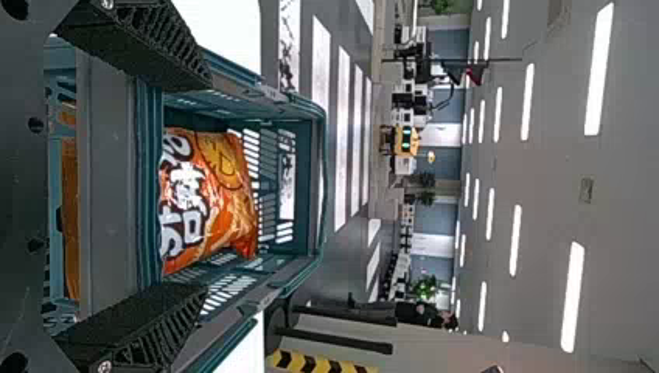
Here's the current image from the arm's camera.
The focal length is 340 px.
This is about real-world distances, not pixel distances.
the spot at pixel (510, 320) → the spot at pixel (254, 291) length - 7025mm.
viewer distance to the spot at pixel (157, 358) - 164mm.
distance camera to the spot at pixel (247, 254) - 460mm.
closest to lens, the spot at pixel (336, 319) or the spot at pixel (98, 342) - The spot at pixel (98, 342).
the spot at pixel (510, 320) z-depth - 6044mm.
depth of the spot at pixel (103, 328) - 150mm.
